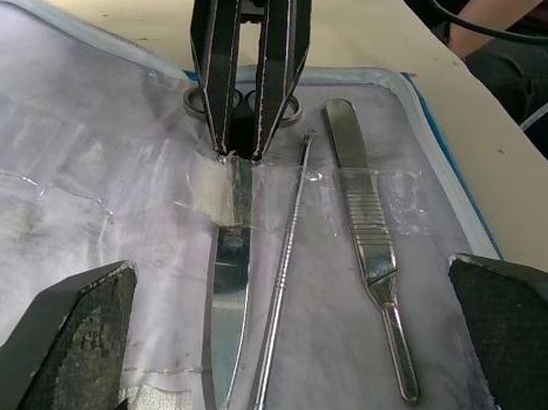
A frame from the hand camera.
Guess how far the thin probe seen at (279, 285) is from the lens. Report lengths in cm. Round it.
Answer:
Depth: 10 centimeters.
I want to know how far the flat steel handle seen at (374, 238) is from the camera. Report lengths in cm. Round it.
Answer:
It's roughly 12 centimeters from the lens.
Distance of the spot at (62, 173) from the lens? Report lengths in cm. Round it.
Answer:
The depth is 12 centimeters.
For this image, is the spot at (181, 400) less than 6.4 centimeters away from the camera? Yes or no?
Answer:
No
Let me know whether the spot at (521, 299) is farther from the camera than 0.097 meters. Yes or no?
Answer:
No
